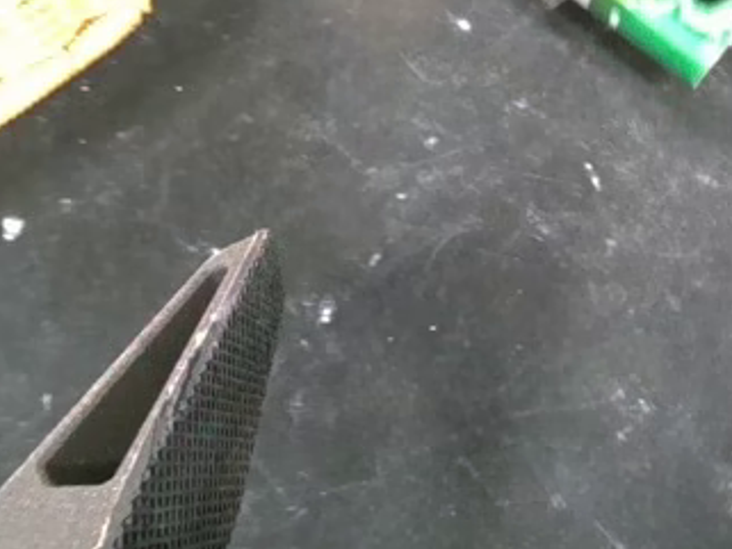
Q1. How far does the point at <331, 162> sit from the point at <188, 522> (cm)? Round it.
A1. The direct distance between the point at <188, 522> and the point at <331, 162> works out to 17 cm.

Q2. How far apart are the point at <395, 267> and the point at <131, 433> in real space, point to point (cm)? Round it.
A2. The point at <131, 433> lies at a distance from the point at <395, 267> of about 15 cm.

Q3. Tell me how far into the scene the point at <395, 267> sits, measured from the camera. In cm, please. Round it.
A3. The camera sees the point at <395, 267> at a depth of 23 cm.

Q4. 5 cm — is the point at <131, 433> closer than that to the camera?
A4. no

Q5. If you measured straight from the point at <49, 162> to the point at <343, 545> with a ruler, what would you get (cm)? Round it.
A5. From the point at <49, 162> to the point at <343, 545> it is 14 cm.

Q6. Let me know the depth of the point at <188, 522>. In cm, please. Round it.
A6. The estimated depth of the point at <188, 522> from the camera is 8 cm.

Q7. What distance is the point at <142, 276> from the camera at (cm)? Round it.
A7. As far as I can tell, the point at <142, 276> is 23 cm from the camera.

